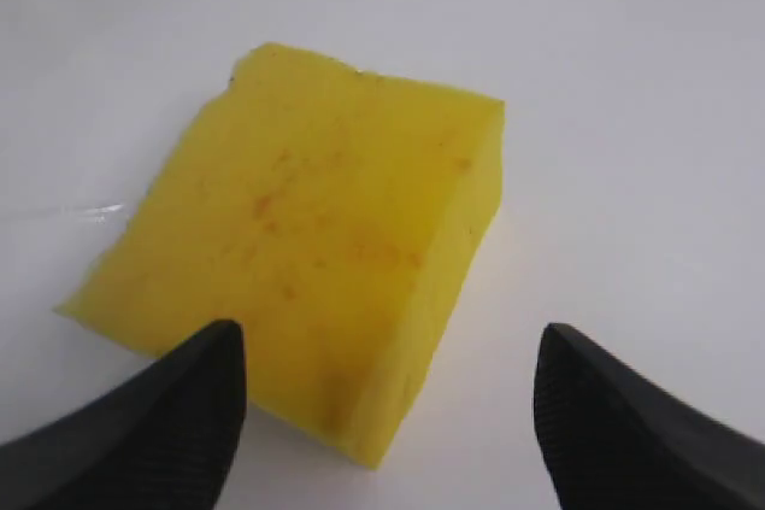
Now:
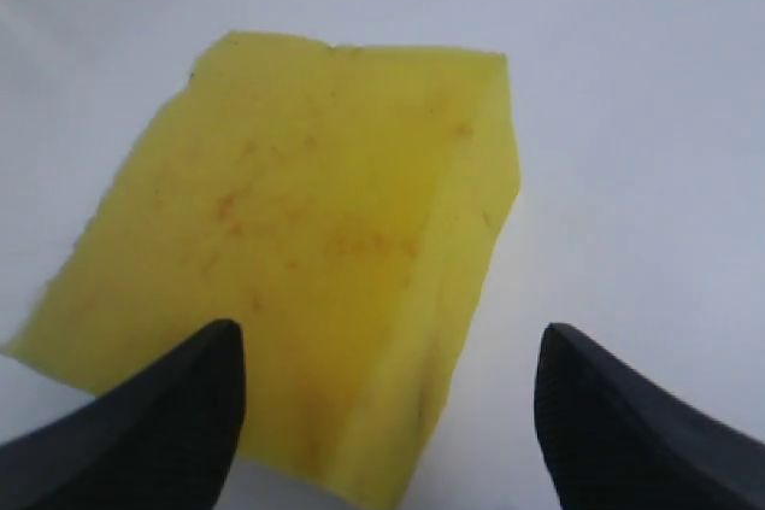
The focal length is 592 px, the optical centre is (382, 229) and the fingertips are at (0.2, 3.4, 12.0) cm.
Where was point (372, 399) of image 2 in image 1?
[379, 381]
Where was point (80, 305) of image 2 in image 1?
[131, 280]
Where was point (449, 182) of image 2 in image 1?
[450, 207]
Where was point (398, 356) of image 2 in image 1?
[401, 347]
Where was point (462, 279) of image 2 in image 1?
[449, 282]
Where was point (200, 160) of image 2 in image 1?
[240, 165]
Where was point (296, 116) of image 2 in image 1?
[325, 134]
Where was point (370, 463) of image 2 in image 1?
[369, 430]
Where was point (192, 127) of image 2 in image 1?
[232, 132]
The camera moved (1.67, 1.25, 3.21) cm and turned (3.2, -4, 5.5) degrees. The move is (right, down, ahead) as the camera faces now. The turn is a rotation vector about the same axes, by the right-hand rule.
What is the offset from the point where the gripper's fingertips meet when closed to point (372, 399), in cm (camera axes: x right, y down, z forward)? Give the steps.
Match in image 1: (379, 381)
Lens distortion: small
Corrected for the turn = (379, 381) rotated by (-3.2, 4, -5.5) degrees = (437, 415)
Shift in x = 437 − 372 = 65 px
Pixels from centre = 437 − 382 = 55 px
Depth = (focal length × move right − pixels from centre × move ahead) ÷ shift = (592 × 1.67 − 55 × 3.21) ÷ 65 = (988.64 − 176.55) ÷ 65 = 812.09 ÷ 65 = 12.5 cm
Right of the camera = (x − centre x) × depth ÷ focal length = (372 − 382) × 12.5 ÷ 592 = -0.2 cm
Down from the camera = (y − centre y) × depth ÷ focal length = (399 − 229) × 12.5 ÷ 592 = 3.6 cm
From the fingertips = (right, down, depth) − fingertips = (-0.2, 3.6, 12.5) − (0.2, 3.4, 12.0) = (-0.4, 0.2, 0.5) cm
Would the fingertips close on that exact spot? yes
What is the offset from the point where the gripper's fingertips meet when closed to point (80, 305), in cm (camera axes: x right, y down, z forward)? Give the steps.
Match in image 1: (131, 280)
Lens distortion: small
Corrected for the turn = (131, 280) rotated by (-3.2, 4, -5.5) degrees = (184, 333)
Shift in x = 184 − 80 = 104 px
Pixels from centre = 184 − 382 = -198 px
Depth = (focal length × move right − pixels from centre × move ahead) ÷ shift = (592 × 1.67 − (-198) × 3.21) ÷ 104 = (988.64 − (-635.58)) ÷ 104 = 1624.22 ÷ 104 = 15.6 cm
Right of the camera = (x − centre x) × depth ÷ focal length = (80 − 382) × 15.6 ÷ 592 = -8.0 cm
Down from the camera = (y − centre y) × depth ÷ focal length = (305 − 229) × 15.6 ÷ 592 = 2.0 cm
From the fingertips = (right, down, depth) − fingertips = (-8.0, 2.0, 15.6) − (0.2, 3.4, 12.0) = (-8.2, -1.4, 3.6) cm
Would the fingertips close on that exact spot? no
